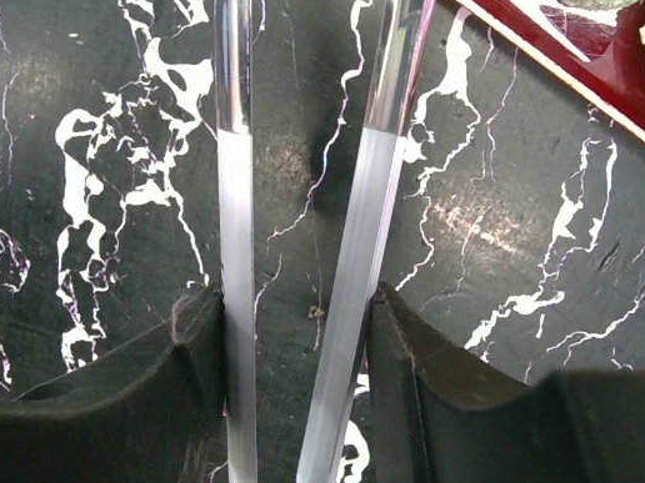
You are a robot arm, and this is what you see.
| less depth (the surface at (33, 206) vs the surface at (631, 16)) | The surface at (631, 16) |
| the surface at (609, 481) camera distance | 3.0 cm |
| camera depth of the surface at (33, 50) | 20.9 cm |
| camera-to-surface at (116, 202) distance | 23.0 cm |
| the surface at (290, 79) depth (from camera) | 20.2 cm |
